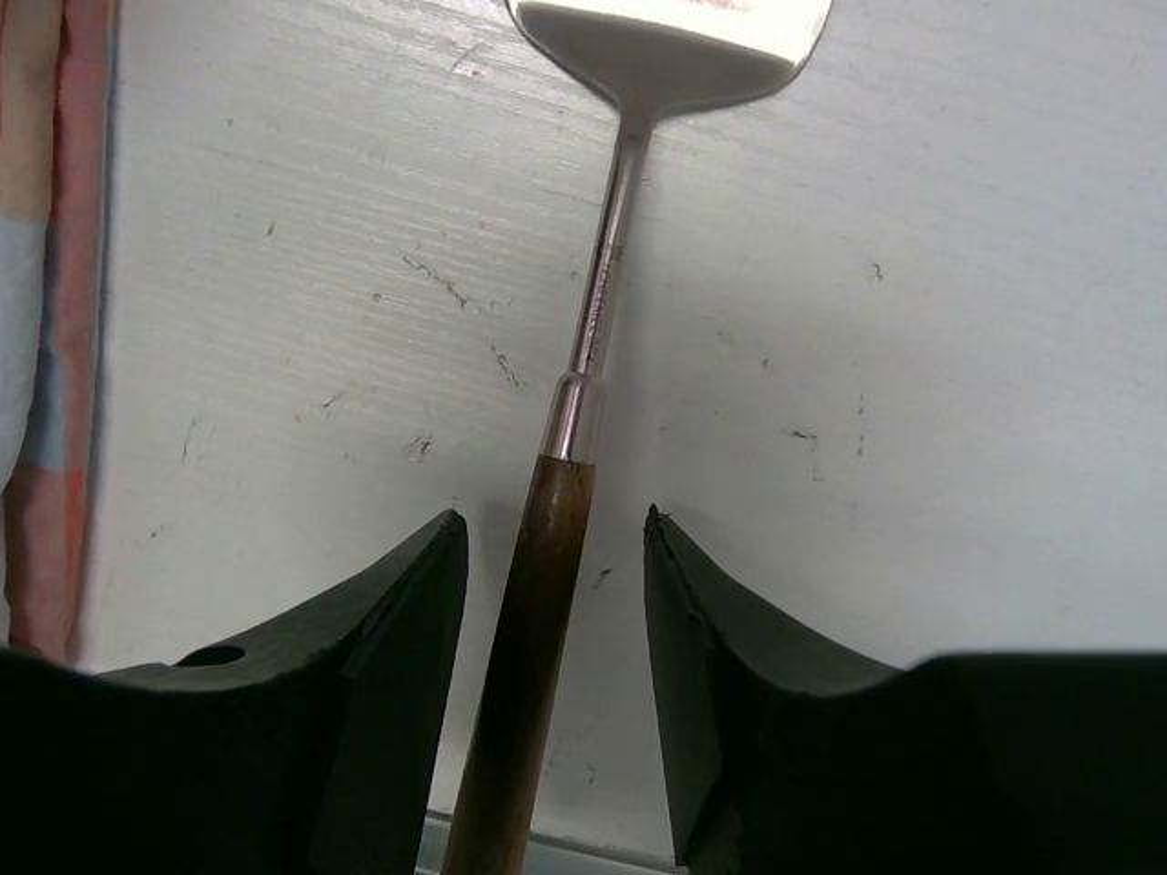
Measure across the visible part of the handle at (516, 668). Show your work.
True size ≈ 1.2 cm
Opposite edges: (489, 663), (557, 678)
Size in the image = √((557 − 489)² + (678 − 663)²) = 70 px
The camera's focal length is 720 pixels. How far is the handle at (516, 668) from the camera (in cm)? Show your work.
Depth = focal length × true size / size in the image = 720 × 1.2 / 70 = 12.3 cm
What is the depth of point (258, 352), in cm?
15.2
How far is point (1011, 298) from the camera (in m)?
0.144
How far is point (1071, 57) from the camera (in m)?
0.129
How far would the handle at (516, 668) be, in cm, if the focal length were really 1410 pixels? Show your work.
Depth = focal length × true size / size in the image = 1410 × 1.2 / 70 = 24.2 cm
